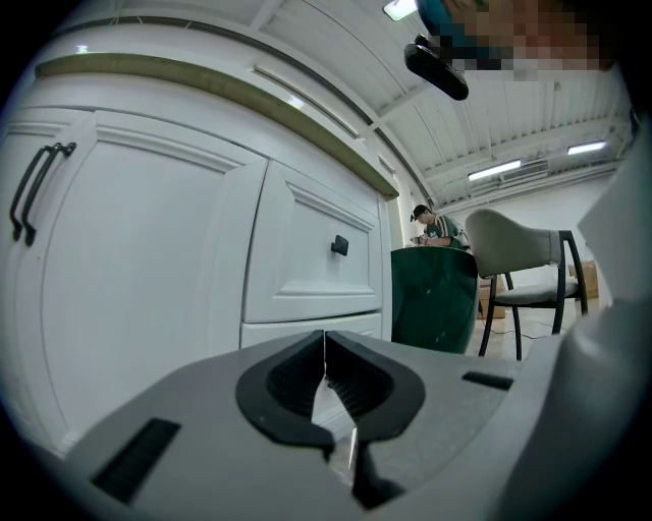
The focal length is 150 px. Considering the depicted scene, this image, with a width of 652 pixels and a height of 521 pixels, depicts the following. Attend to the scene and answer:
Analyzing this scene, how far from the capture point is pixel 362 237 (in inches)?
12.97

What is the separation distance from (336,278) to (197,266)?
0.671ft

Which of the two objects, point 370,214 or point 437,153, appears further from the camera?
point 437,153

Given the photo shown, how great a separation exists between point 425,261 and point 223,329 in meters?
0.84

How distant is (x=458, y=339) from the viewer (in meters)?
0.65

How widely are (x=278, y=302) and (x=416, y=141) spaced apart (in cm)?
321.4

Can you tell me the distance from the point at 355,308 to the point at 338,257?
0.327 feet

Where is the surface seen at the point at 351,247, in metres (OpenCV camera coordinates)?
(0.056, -0.023, 0.302)

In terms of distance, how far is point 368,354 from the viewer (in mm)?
72

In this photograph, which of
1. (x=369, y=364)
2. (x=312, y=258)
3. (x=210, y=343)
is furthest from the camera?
(x=312, y=258)

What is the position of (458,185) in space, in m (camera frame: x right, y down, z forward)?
(3.199, -1.747, 2.741)

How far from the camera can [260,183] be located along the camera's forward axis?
0.19 meters

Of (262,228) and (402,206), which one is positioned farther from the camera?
(402,206)

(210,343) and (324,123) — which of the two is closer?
(210,343)

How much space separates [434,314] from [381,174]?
2.510ft

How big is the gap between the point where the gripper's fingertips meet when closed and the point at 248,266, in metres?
0.12

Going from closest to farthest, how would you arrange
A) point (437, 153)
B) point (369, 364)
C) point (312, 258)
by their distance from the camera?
point (369, 364) < point (312, 258) < point (437, 153)

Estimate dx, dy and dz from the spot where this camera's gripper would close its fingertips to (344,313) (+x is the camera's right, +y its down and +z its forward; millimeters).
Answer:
(29, 41, 146)

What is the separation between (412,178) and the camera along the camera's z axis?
8.871 feet

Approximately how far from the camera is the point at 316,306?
0.720 feet

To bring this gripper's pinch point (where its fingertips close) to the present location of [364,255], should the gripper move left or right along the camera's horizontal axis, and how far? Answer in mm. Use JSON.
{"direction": "right", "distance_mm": 80}

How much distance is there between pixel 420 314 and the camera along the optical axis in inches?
29.40

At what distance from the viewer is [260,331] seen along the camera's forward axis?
0.533 feet

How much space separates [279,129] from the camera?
0.714 ft

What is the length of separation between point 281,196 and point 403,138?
2.99 m

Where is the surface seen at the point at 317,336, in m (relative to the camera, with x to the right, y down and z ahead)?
(-0.004, 0.051, 0.096)

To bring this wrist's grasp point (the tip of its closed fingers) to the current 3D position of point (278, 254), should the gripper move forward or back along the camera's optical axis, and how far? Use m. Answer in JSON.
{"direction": "forward", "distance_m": 0.085}
